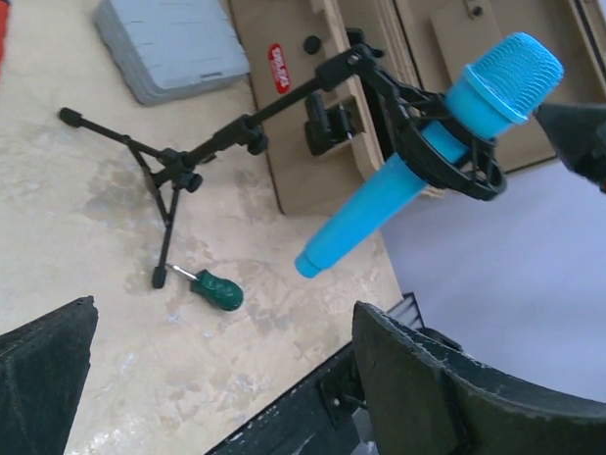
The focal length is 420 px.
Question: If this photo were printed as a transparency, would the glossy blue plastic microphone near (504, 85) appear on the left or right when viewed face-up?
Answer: right

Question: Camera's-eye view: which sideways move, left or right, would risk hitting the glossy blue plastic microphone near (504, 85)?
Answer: right

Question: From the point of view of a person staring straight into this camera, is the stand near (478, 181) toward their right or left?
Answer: left

